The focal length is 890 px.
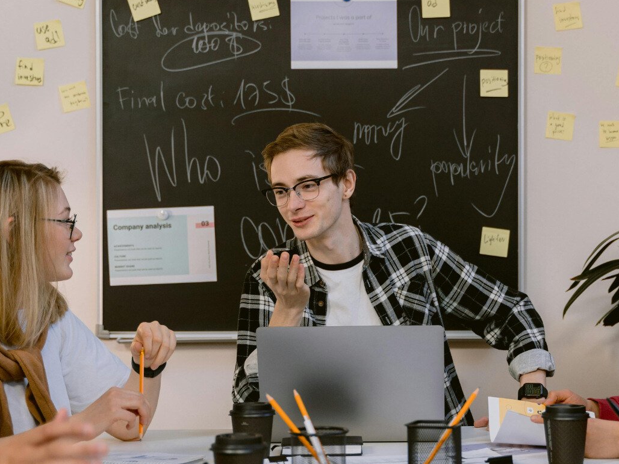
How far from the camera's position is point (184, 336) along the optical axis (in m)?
3.04

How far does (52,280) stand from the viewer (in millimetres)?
2236

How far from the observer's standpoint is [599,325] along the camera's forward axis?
117 inches

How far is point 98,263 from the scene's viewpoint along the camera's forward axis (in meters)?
3.07

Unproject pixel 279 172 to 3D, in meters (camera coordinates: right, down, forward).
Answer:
(-0.08, -0.16, 2.51)

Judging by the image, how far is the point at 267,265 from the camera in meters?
2.32

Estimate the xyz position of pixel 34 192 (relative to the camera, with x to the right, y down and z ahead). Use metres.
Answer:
(-0.63, -0.09, 2.14)

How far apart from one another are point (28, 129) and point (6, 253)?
1190mm

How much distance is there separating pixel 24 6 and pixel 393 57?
4.17 ft

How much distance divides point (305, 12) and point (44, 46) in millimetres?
899

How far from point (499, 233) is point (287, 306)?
94cm

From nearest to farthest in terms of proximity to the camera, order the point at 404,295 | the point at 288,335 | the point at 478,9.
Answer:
the point at 288,335 → the point at 404,295 → the point at 478,9

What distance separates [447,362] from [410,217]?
0.62 metres

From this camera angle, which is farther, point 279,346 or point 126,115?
point 126,115

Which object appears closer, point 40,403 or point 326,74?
point 40,403

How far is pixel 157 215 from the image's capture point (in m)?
3.07

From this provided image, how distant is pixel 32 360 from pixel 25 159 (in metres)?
1.29

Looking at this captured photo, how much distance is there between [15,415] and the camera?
202cm

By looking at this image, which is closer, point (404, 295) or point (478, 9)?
point (404, 295)

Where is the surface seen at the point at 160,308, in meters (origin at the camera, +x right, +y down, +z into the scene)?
(-0.50, 0.26, 3.07)

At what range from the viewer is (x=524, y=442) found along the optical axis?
1747 mm

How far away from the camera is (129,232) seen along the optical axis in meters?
3.07

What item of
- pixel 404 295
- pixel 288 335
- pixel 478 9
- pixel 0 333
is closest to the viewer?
pixel 288 335
